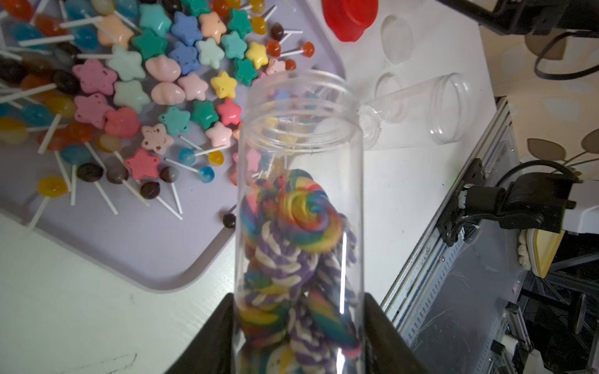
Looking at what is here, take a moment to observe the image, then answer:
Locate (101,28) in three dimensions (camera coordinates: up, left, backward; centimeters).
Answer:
(10.8, 14.3, -15.1)

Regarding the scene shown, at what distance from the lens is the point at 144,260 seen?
187 mm

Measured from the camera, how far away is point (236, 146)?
217 mm

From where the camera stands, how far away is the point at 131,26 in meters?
0.165

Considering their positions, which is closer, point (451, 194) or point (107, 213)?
point (107, 213)

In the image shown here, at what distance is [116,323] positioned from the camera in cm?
18.1

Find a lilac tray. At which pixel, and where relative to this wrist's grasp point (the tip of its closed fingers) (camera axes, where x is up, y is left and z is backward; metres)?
(146, 245), offset (0.001, 0.137, -0.092)

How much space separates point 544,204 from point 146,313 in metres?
0.552

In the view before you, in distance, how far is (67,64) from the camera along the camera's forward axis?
0.492 ft

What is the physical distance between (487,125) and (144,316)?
2.354 ft

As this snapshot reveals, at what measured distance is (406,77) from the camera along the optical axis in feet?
1.128

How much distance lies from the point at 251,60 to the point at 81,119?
14.6 centimetres

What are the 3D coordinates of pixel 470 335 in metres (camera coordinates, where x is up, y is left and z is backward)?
(-0.352, -0.434, -0.526)

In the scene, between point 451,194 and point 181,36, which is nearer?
point 181,36

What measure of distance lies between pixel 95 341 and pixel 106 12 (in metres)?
0.246

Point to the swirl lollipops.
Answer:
(308, 216)

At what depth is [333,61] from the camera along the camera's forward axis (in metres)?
0.266

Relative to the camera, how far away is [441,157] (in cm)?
41.5

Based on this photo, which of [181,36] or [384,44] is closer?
[181,36]
